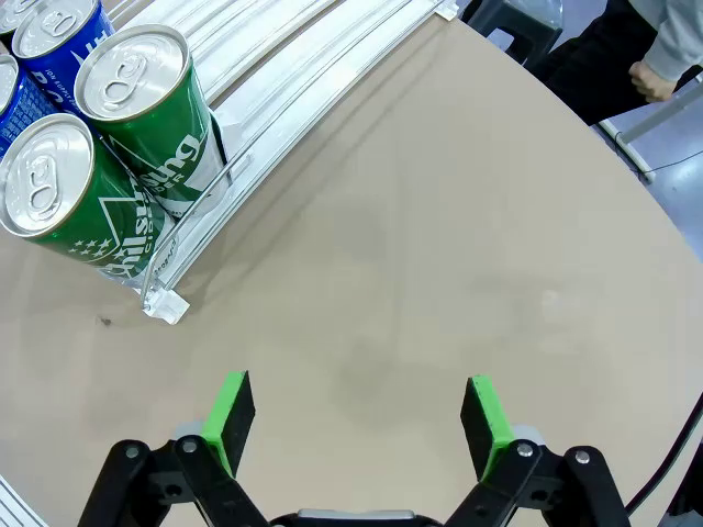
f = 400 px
(1) Say how far the green cans @ (99, 175) is from the point at (333, 191). A rough figure will do.
Solution: Approx. 7in.
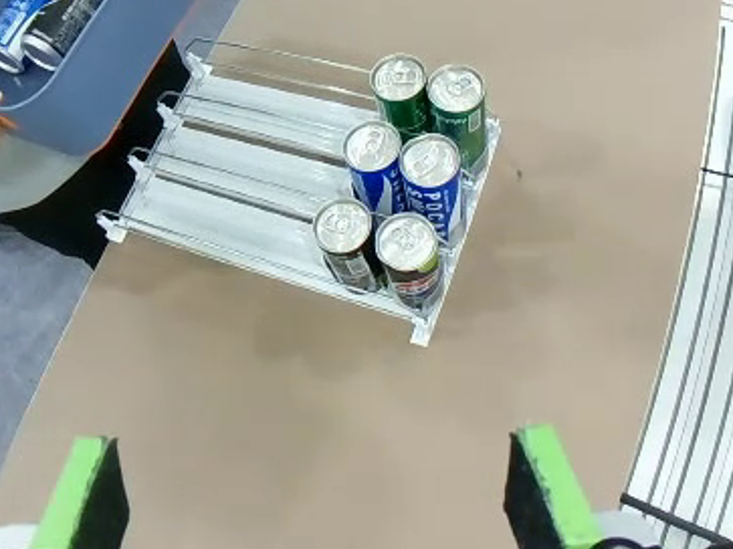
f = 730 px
(2) Say how far the point at (372, 283) is from the point at (112, 416). A rough figure will do.
Solution: Approx. 12in.
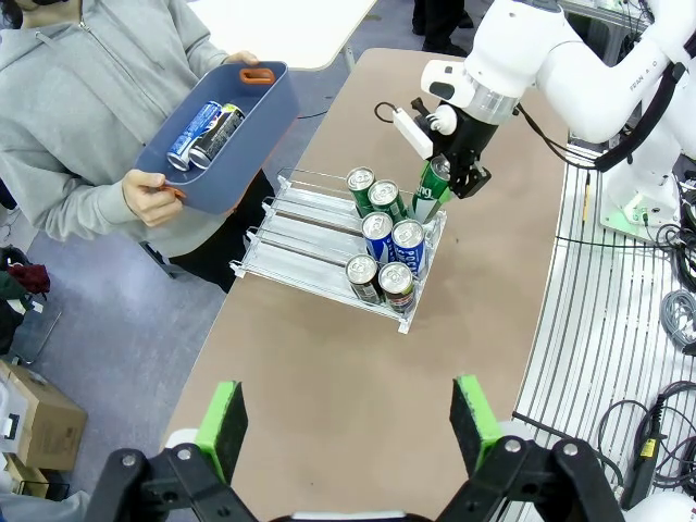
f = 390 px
(3) Say how far the green beverage can @ (433, 194) is from the point at (231, 194). A rough figure will do.
Solution: Approx. 13in.
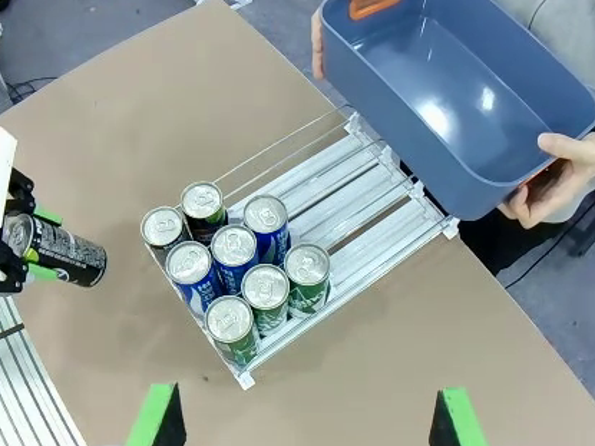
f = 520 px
(4) Say how far the point at (274, 115) is from the dispenser @ (343, 190). A rough figure will do.
Solution: Approx. 7in.
